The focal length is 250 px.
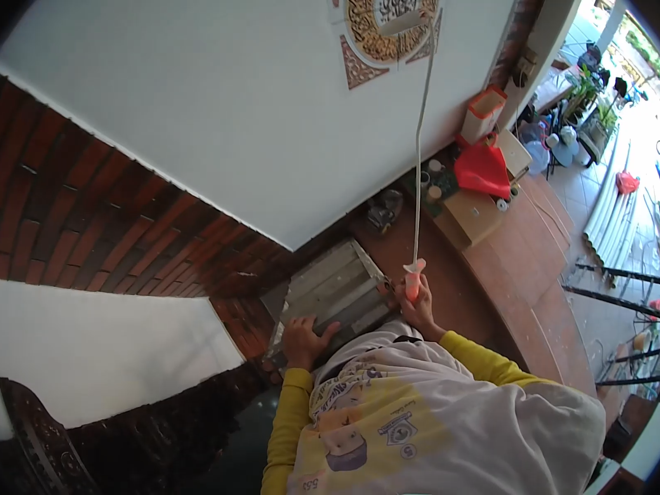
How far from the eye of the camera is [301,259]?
1838 millimetres

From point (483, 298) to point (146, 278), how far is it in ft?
5.627

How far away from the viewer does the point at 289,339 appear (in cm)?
54.6

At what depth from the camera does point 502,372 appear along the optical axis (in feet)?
1.068

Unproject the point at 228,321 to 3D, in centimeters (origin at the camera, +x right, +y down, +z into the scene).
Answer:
(-54.5, 39.5, 125.1)

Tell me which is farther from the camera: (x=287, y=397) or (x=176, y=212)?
(x=176, y=212)

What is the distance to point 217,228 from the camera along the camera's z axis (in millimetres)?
775

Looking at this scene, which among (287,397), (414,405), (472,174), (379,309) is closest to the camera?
(414,405)

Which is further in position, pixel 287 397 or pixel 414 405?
pixel 287 397

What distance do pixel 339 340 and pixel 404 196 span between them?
1.116 m

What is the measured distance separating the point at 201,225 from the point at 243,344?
0.766 metres

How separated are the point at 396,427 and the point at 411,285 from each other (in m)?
0.316

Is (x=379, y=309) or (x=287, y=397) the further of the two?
(x=379, y=309)

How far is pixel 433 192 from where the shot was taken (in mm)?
1372

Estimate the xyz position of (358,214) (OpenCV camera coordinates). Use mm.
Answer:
(166, -191, 1442)

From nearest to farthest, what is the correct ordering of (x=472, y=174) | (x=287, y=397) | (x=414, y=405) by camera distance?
(x=414, y=405) → (x=287, y=397) → (x=472, y=174)

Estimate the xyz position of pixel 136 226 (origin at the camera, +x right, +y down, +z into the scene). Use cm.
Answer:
(-49.4, -5.8, 50.9)

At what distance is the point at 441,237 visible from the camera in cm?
144.9

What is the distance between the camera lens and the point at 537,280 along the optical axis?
1.258 metres

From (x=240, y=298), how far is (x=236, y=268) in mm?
456

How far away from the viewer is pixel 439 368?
0.328 m

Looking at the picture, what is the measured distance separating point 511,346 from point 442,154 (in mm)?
1310

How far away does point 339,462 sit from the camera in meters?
0.204
